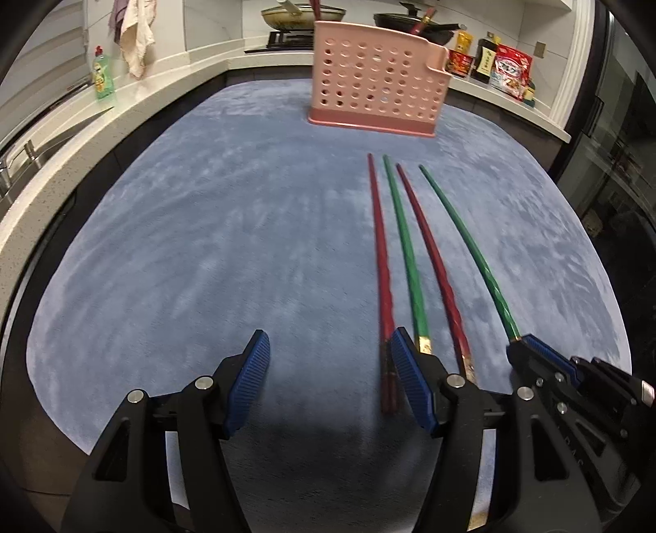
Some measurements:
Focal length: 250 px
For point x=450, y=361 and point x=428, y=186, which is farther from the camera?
point x=428, y=186
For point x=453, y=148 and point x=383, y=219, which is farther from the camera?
point x=453, y=148
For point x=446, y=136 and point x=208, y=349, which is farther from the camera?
point x=446, y=136
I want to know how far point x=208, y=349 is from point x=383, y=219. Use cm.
15.6 centimeters
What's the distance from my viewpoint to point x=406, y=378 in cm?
9.4 centimeters
